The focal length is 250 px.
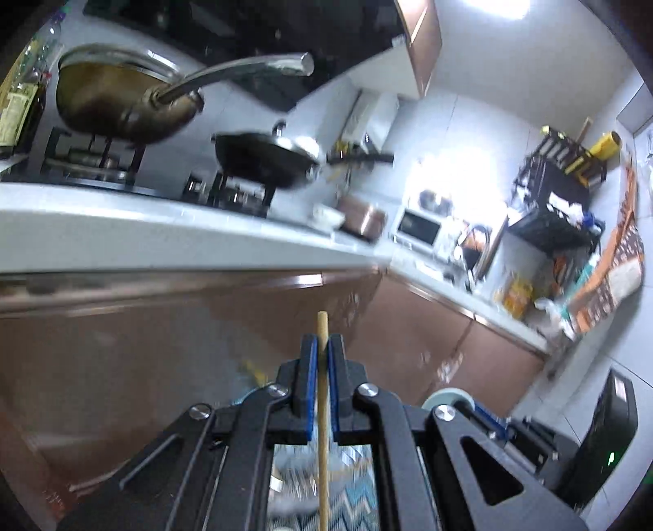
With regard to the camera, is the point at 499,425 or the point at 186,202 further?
the point at 186,202

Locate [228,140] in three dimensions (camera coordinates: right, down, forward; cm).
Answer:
(-22.6, -31.9, 50.4)

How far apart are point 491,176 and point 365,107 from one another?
924 millimetres

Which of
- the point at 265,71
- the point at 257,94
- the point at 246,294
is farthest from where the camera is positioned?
the point at 257,94

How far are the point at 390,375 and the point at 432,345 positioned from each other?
240 mm

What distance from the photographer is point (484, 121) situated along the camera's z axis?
4.117 feet

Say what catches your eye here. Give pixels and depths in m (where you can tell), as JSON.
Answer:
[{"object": "wooden chopstick", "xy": [323, 429], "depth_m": 0.113}, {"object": "zigzag mat", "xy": [351, 503]}]

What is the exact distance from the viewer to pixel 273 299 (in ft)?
1.287

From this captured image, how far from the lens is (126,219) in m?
0.141

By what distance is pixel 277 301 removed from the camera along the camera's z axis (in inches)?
16.02

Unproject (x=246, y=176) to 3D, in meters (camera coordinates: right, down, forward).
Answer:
(-0.194, -0.247, 0.577)

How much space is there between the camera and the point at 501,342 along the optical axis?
839 mm

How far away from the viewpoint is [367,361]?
43.76 inches

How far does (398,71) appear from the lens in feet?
2.760

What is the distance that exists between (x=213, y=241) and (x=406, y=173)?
5.268ft

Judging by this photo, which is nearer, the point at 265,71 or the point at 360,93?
the point at 265,71

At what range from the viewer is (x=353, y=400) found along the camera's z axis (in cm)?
7.7

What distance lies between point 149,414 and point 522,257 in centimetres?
180.2
